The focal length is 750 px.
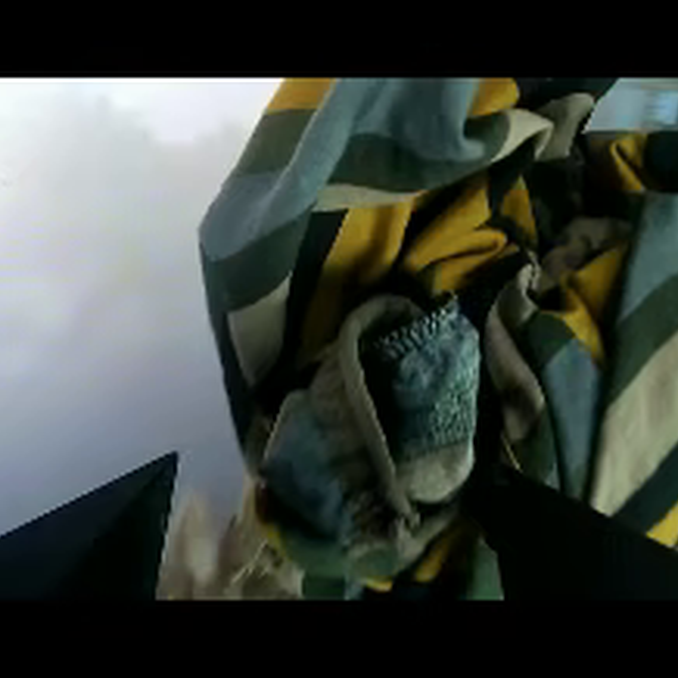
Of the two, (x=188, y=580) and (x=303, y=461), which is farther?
(x=188, y=580)

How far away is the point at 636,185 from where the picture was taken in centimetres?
22.7

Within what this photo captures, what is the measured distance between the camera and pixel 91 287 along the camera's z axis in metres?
0.209

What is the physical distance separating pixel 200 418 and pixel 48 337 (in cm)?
6.5

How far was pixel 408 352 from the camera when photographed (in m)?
0.176

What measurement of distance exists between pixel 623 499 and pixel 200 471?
0.444 ft

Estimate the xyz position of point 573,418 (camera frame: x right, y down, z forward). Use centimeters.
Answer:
(6.2, 2.1, 19.9)

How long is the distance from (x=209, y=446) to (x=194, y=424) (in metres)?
0.012

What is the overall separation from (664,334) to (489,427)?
0.172 feet

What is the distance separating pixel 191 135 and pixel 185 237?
0.100 feet

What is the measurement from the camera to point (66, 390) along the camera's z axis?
210 mm

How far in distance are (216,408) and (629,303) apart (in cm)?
13.5

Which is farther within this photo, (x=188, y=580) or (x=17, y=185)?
(x=188, y=580)

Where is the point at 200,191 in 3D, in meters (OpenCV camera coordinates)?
(-0.042, -0.045, 0.229)

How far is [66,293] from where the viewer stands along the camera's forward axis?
20.4cm

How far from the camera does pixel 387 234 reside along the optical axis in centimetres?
20.5

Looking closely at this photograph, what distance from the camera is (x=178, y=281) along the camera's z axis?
23.1 cm

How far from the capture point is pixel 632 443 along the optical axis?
0.201m

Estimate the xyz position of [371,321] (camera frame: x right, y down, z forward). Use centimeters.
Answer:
(0.8, -0.4, 18.5)

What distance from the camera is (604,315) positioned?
20.7 centimetres
